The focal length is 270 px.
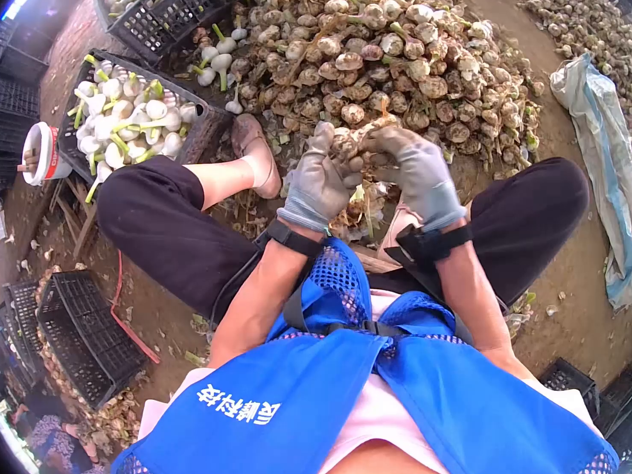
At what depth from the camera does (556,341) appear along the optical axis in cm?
58.1

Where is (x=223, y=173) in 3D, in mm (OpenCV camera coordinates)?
(-180, -120, 477)

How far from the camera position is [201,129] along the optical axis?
0.50 meters

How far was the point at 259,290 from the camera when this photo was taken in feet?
1.03

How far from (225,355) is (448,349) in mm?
249

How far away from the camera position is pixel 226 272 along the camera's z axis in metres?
0.34

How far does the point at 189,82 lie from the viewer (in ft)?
2.05

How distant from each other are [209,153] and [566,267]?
45.52 inches

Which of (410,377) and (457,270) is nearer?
(410,377)

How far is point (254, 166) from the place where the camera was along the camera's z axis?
1.916 feet

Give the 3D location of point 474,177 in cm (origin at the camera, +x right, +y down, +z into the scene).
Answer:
(41.9, -15.9, 60.1)

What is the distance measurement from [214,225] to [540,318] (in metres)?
0.93

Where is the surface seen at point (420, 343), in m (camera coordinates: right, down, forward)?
(0.085, 0.090, 0.197)

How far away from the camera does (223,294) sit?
0.34 metres

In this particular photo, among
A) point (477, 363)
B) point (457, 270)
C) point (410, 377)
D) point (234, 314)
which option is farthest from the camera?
point (234, 314)

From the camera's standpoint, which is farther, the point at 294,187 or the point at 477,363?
the point at 294,187

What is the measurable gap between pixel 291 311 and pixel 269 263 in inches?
2.47

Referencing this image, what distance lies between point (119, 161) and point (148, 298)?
0.47 metres

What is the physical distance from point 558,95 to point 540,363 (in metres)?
0.95

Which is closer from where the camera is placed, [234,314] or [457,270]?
[457,270]

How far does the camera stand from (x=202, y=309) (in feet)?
1.13

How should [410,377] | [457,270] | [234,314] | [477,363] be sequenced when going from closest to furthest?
[410,377], [477,363], [457,270], [234,314]

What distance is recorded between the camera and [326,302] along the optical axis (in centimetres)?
30.4
